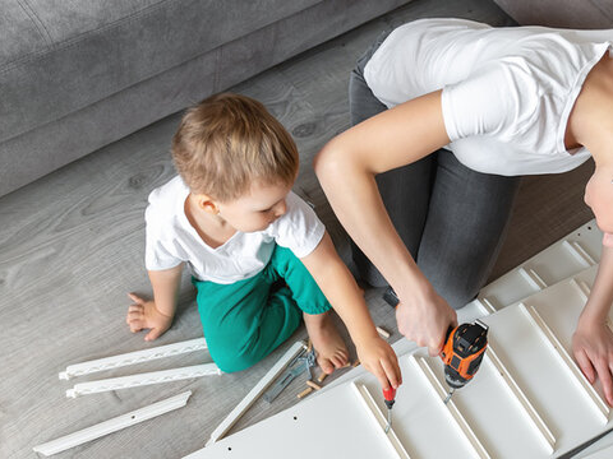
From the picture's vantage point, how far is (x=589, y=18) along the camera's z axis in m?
1.68

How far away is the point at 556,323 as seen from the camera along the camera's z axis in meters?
1.38

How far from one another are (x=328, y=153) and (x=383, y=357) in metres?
0.33

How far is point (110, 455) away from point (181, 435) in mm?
124

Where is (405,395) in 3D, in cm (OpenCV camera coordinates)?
(16, 28, 127)

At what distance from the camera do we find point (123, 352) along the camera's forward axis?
4.91 feet

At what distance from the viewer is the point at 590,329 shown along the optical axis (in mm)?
1337

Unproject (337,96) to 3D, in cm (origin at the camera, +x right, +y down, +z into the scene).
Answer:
(8, -32, 185)

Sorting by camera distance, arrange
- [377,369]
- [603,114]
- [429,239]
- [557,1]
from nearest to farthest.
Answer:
[603,114] < [377,369] < [429,239] < [557,1]

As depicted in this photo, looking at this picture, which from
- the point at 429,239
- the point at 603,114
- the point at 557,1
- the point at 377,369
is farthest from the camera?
the point at 557,1

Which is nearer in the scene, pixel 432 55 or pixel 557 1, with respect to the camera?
pixel 432 55

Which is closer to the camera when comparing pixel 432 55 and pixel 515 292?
pixel 432 55

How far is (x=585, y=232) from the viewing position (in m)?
1.58

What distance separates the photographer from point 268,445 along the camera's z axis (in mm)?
1202

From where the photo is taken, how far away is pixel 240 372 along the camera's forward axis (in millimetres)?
1468

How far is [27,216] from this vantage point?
5.43 ft

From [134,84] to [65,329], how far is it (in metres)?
0.50

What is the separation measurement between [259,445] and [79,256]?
2.04 feet

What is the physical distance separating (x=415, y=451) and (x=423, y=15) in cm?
124

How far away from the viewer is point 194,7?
4.80 ft

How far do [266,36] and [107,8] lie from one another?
1.37ft

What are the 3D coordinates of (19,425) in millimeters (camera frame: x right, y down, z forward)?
(-502, 345, 1404)

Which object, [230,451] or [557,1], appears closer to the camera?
[230,451]
